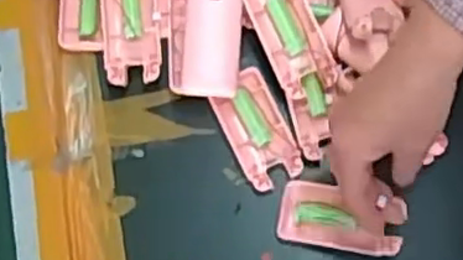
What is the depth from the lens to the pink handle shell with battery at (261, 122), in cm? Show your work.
Opposite edges: (240, 71), (295, 177)
True span across the line of sight ≈ 9.4 cm
Span in the image = √((295 − 240)² + (177 − 71)²) = 119 px
Focal length ≈ 790 px
Distance from the camera = focal length × true span ÷ span in the image = 790 × 9.4 ÷ 119 = 62.4 cm
